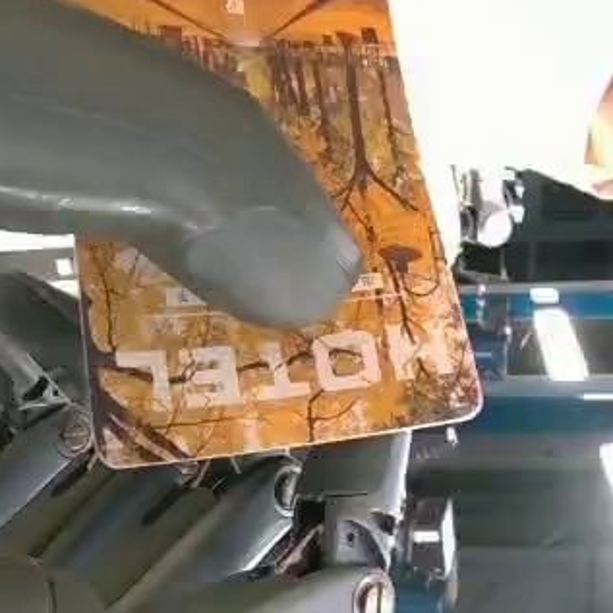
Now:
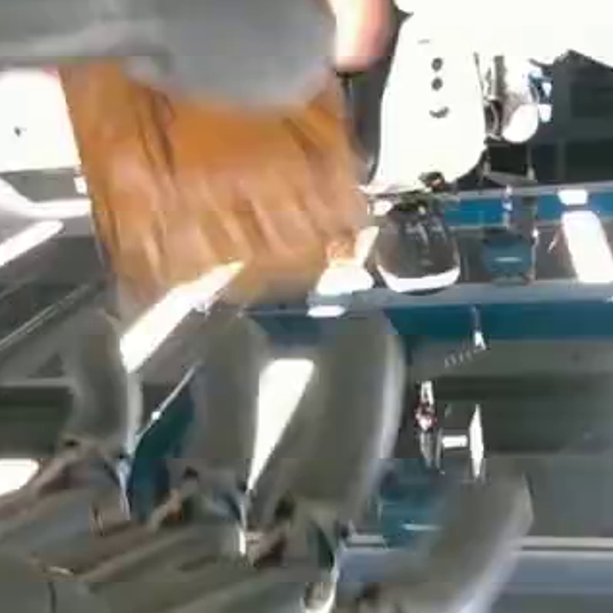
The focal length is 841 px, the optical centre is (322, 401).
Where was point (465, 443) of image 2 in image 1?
[437, 538]
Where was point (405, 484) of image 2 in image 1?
hidden
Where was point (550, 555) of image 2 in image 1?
out of view
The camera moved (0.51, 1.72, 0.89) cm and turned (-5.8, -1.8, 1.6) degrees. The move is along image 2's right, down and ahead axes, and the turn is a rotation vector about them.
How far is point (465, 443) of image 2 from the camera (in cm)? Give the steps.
In image 1: (437, 538)
Lens distortion: small
Without the rotation = (437, 538) rotated by (5.8, 1.8, -1.6) degrees = (465, 449)
Parallax in y = 449 − 443 = 6 px, too small to triangulate
Depth by eye ≈ 215.0 cm
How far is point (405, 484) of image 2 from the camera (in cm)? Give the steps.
In image 1: hidden, so can't triangulate
Depth by eye ≈ 225.4 cm
